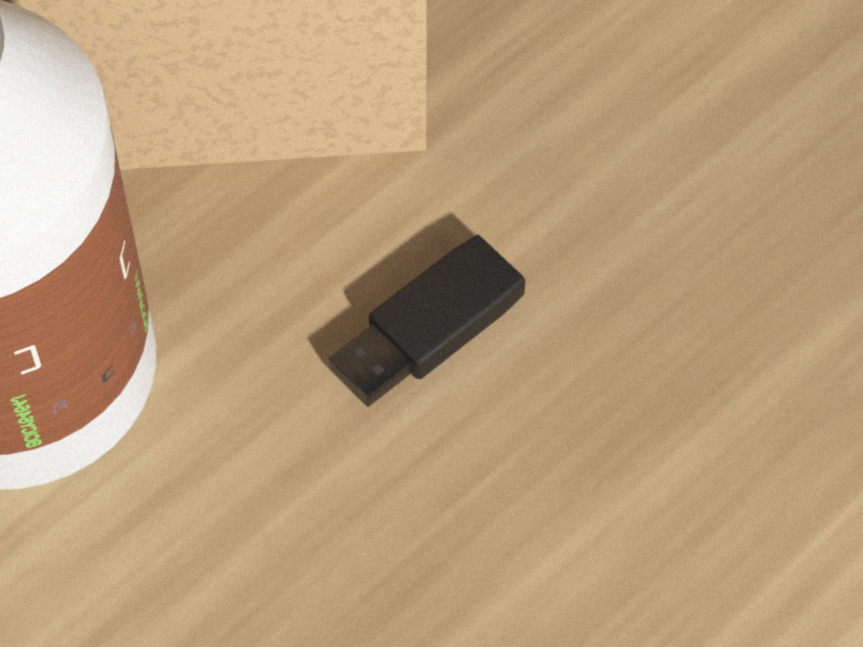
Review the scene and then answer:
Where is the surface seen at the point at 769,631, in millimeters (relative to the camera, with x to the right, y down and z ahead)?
(64, 58, 418)

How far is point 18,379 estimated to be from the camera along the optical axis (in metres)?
0.396

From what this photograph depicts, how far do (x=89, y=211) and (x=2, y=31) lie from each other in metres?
0.036

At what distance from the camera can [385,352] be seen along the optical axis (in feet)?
1.445

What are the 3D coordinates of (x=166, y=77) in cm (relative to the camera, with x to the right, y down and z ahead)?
(-5.3, -4.9, 44.2)

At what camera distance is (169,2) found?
0.422 m

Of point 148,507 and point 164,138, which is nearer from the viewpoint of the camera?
point 148,507

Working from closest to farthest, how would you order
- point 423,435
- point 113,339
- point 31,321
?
point 31,321 → point 113,339 → point 423,435

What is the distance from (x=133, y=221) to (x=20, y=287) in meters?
0.091

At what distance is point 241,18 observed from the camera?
0.428 m

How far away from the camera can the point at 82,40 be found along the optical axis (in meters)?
0.430

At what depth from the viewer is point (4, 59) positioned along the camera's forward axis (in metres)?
0.357

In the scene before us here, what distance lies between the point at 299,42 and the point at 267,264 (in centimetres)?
4.9

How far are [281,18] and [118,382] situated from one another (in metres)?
0.077

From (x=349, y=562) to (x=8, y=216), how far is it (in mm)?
105

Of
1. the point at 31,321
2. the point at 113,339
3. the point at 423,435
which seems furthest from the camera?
the point at 423,435

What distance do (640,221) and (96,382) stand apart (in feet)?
0.399

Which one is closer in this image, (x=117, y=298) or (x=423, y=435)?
(x=117, y=298)

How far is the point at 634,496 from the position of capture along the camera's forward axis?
43.2 cm

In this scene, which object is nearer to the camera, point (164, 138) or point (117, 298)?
point (117, 298)

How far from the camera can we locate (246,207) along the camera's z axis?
465mm

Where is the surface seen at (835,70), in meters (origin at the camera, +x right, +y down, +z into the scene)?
(0.088, -0.055, 0.483)

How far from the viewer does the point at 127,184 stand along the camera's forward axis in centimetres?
46.7
